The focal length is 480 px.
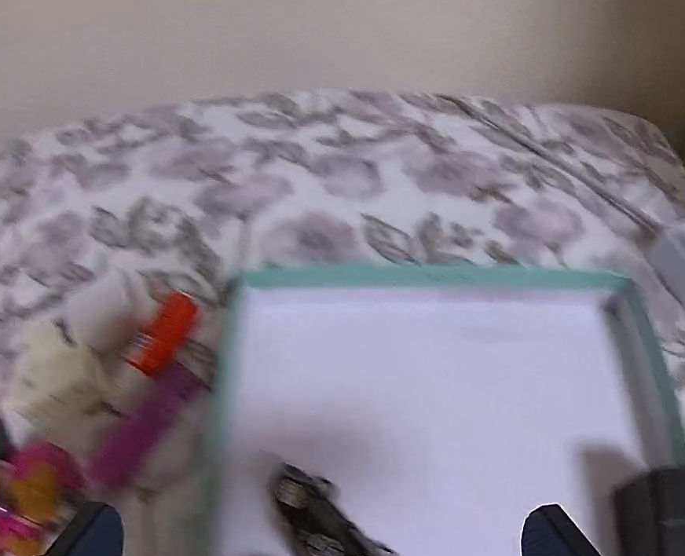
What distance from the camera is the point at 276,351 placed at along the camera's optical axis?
260 millimetres

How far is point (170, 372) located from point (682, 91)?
22.92 inches

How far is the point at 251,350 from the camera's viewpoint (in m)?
0.26

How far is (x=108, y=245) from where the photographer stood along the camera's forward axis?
329mm

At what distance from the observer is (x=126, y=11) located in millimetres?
398

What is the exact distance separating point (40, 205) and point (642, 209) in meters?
0.51

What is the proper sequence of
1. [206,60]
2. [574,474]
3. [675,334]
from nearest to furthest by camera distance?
[574,474], [675,334], [206,60]

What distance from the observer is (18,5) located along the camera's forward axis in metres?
0.37

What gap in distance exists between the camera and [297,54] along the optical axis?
43.7cm

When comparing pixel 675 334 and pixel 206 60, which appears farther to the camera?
pixel 206 60

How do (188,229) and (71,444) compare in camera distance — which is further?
(188,229)

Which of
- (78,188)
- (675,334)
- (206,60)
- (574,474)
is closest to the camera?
(574,474)

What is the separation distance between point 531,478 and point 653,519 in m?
0.07

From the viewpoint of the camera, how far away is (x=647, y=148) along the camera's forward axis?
400 mm

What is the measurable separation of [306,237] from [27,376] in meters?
0.20

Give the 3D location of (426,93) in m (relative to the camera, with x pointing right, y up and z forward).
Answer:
(0.085, 0.189, 0.459)

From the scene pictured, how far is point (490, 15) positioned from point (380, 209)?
25.0 centimetres

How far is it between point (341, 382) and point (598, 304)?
6.58 inches

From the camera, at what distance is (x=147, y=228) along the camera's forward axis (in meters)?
0.34

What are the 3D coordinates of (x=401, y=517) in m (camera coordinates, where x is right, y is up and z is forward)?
(0.028, -0.107, 0.199)

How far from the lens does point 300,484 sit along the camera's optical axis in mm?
179

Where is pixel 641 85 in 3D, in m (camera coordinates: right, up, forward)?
(0.325, 0.226, 0.431)

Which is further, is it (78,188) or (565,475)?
(78,188)
